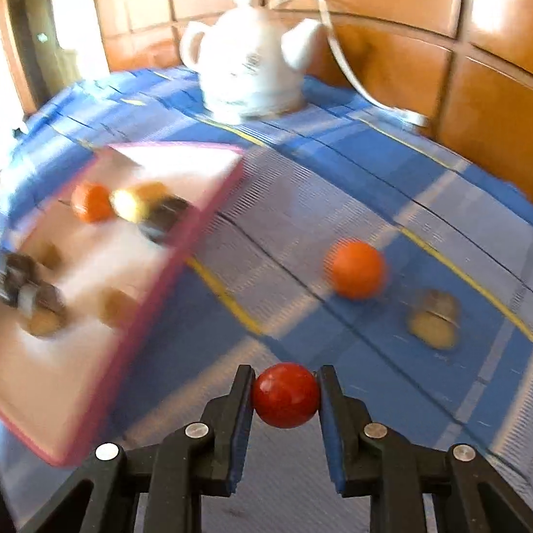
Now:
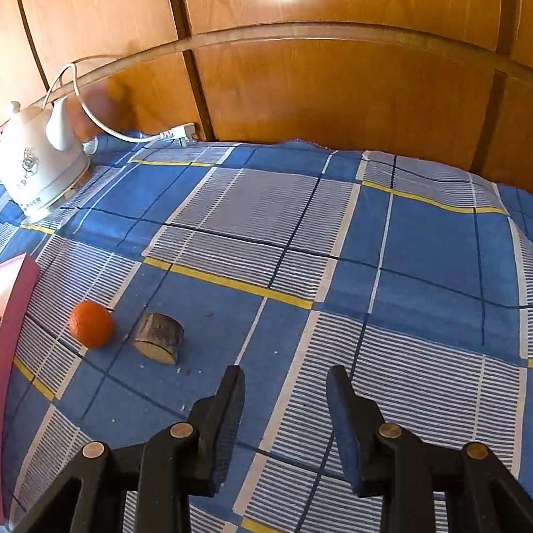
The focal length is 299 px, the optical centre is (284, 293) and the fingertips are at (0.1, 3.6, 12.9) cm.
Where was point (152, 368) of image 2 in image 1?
[413, 345]
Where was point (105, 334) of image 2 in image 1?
[374, 287]
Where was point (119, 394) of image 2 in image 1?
[367, 358]
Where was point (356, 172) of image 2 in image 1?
out of view
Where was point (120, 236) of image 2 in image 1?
[363, 187]
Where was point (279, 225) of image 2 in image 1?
[516, 259]
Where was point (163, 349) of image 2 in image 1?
[455, 333]
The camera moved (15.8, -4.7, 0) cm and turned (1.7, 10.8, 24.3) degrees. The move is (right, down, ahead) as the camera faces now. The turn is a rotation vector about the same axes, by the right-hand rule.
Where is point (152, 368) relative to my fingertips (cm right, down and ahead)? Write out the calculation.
Same point in image 1: (413, 345)
Lens distortion: too large to triangulate
Depth: about 20.2 cm
Right of the camera: about -9.8 cm
Down from the camera: about 5.5 cm
From the fingertips = (right, down, depth) - fingertips = (-9.8, 5.5, 20.2) - (0.1, 3.6, 12.9) = (-9.9, 1.9, 7.3) cm
If I closed now, would that point be between the fingertips? no
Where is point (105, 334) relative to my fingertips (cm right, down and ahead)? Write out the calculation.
Same point in image 1: (374, 287)
Lens distortion: too large to triangulate
Depth: about 20.2 cm
Right of the camera: about -14.0 cm
Down from the camera: about 3.1 cm
From the fingertips = (right, down, depth) - fingertips = (-14.0, 3.1, 20.2) - (0.1, 3.6, 12.9) = (-14.1, -0.5, 7.3) cm
If I closed now, would that point be between the fingertips? no
